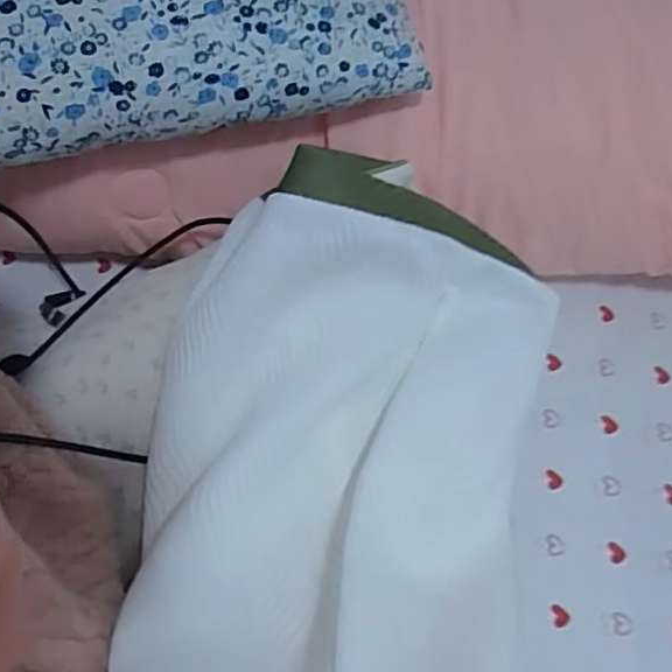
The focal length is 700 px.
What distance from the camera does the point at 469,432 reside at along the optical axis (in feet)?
1.540

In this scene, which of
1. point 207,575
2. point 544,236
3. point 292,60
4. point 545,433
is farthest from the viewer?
point 545,433

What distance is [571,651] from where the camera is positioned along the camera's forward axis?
0.579m

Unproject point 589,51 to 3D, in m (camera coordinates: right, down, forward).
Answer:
(0.188, -0.216, 0.535)

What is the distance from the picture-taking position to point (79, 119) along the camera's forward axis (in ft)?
1.349

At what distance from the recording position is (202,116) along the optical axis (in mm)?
440

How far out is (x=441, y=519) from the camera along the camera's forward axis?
1.480 ft

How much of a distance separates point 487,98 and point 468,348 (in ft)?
0.643

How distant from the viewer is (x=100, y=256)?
1.962 ft

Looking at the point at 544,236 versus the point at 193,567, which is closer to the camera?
the point at 193,567

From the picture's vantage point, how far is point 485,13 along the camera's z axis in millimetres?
543

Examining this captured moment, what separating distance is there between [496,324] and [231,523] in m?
0.217

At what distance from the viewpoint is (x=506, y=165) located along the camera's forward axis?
531 mm

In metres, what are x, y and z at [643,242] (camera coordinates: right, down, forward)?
(0.231, -0.076, 0.571)

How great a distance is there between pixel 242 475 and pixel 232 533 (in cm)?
3.3

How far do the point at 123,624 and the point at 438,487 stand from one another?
0.199 m

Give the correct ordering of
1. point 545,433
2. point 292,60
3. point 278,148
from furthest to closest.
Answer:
point 545,433 → point 278,148 → point 292,60

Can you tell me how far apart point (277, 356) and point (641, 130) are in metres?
0.314

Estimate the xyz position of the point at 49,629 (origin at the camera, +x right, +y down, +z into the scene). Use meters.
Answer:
(-0.146, 0.147, 0.357)

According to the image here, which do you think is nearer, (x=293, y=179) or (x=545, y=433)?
(x=293, y=179)

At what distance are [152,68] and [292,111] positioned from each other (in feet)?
0.327

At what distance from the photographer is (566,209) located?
1.764 ft

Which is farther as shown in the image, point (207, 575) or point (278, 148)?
point (278, 148)
